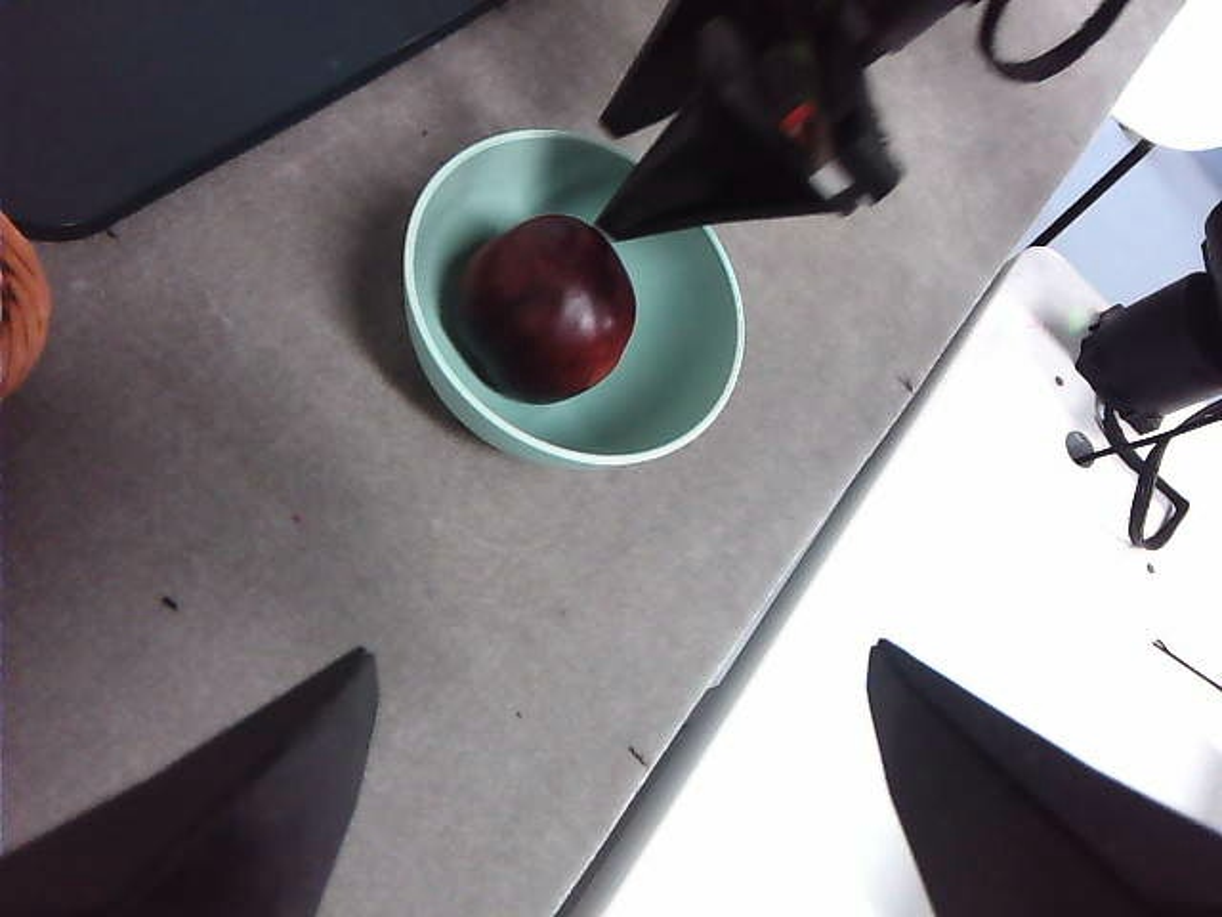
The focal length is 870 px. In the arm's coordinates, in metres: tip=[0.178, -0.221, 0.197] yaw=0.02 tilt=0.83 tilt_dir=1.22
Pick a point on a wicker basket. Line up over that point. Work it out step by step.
Wicker basket: pixel (10, 308)
Spot straight below the gripper: (422, 757)
Offset right in the image ~ -0.117 m
Offset up in the image ~ 0.093 m
Image right, in the arm's axes = (cos(yaw), sin(yaw)) = (cos(0.02), sin(0.02)) = (1.000, 0.020)
Image up, in the arm's axes = (-sin(yaw), cos(yaw)) = (-0.020, 1.000)
Move = offset right * image right + offset up * image up = -0.117 * (1.000, 0.020) + 0.093 * (-0.020, 1.000) = (-0.119, 0.091) m
Goal = tip + move = (0.178, -0.221) + (-0.119, 0.091) = (0.059, -0.130) m
Length of the move = sqrt((-0.119)**2 + 0.091**2) = 0.150 m
Lined up before moving (within 0.02 m)? 0.150 >= 0.02, so no
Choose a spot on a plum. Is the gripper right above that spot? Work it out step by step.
Plum: pixel (548, 308)
Spot straight below the gripper: (422, 757)
Offset right in the image ~ 0.019 m
Offset up in the image ~ 0.134 m
Image right, in the arm's axes = (cos(yaw), sin(yaw)) = (cos(0.02), sin(0.02)) = (1.000, 0.020)
Image up, in the arm's axes = (-sin(yaw), cos(yaw)) = (-0.020, 1.000)
Move = offset right * image right + offset up * image up = 0.019 * (1.000, 0.020) + 0.134 * (-0.020, 1.000) = (0.016, 0.134) m
Goal = tip + move = (0.178, -0.221) + (0.016, 0.134) = (0.194, -0.087) m
Length of the move = sqrt(0.016**2 + 0.134**2) = 0.135 m
Lined up (within 0.02 m)? 0.135 >= 0.02, so no
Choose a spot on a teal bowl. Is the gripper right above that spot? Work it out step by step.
Teal bowl: pixel (678, 365)
Spot straight below the gripper: (422, 757)
Offset right in the image ~ 0.078 m
Offset up in the image ~ 0.139 m
Image right, in the arm's axes = (cos(yaw), sin(yaw)) = (cos(0.02), sin(0.02)) = (1.000, 0.020)
Image up, in the arm's axes = (-sin(yaw), cos(yaw)) = (-0.020, 1.000)
Move = offset right * image right + offset up * image up = 0.078 * (1.000, 0.020) + 0.139 * (-0.020, 1.000) = (0.075, 0.141) m
Goal = tip + move = (0.178, -0.221) + (0.075, 0.141) = (0.253, -0.080) m
Length of the move = sqrt(0.075**2 + 0.141**2) = 0.160 m
Lined up (within 0.02 m)? 0.160 >= 0.02, so no
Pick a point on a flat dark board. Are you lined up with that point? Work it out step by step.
Flat dark board: pixel (155, 98)
Spot straight below the gripper: (422, 757)
Offset right in the image ~ -0.112 m
Offset up in the image ~ 0.209 m
Image right, in the arm's axes = (cos(yaw), sin(yaw)) = (cos(0.02), sin(0.02)) = (1.000, 0.020)
Image up, in the arm's axes = (-sin(yaw), cos(yaw)) = (-0.020, 1.000)
Move = offset right * image right + offset up * image up = -0.112 * (1.000, 0.020) + 0.209 * (-0.020, 1.000) = (-0.116, 0.207) m
Goal = tip + move = (0.178, -0.221) + (-0.116, 0.207) = (0.062, -0.014) m
Length of the move = sqrt((-0.116)**2 + 0.207**2) = 0.237 m
Lined up (within 0.02 m)? 0.237 >= 0.02, so no
